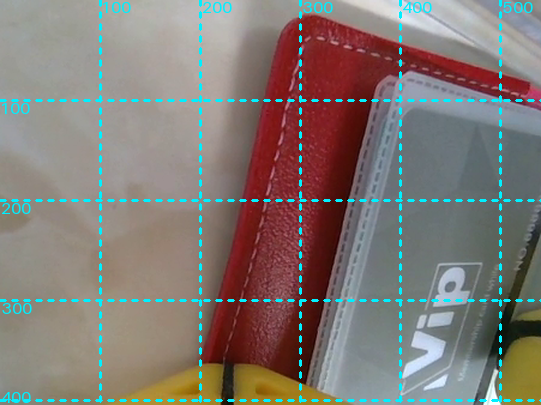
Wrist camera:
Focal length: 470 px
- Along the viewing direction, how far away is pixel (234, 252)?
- 8.5 cm
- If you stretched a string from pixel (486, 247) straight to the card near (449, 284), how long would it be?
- 1.2 cm
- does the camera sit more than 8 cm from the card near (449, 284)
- yes
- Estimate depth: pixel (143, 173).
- 7.9 cm
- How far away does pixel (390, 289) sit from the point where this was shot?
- 9.3 cm
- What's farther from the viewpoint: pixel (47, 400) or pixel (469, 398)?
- pixel (469, 398)
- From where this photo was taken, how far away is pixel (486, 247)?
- 10.4 cm
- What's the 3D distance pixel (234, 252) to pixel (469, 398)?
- 7.3 cm
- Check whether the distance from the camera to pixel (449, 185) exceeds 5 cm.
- yes
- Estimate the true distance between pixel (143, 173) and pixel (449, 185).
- 5.7 cm
